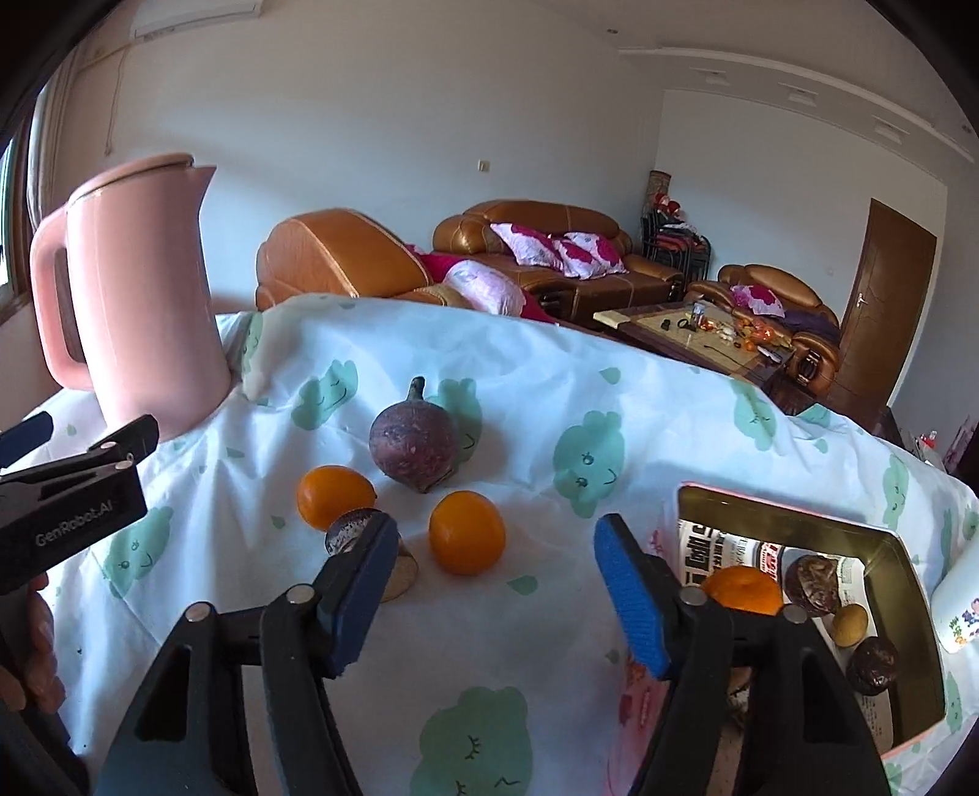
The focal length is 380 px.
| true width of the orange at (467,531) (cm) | 3.5 |
